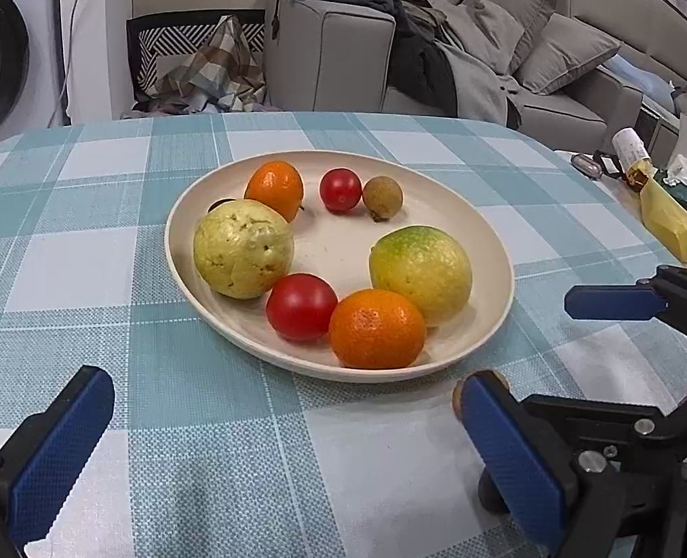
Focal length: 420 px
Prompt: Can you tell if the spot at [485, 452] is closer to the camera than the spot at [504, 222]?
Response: Yep

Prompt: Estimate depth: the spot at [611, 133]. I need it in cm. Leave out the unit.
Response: 130.3

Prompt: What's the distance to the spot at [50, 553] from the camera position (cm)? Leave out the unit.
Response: 9.8

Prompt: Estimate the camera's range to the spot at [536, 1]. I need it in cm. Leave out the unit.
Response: 108.8

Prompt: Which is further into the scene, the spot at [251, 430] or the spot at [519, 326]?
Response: spot at [519, 326]

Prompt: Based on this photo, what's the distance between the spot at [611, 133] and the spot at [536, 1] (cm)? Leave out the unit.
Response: 57.2

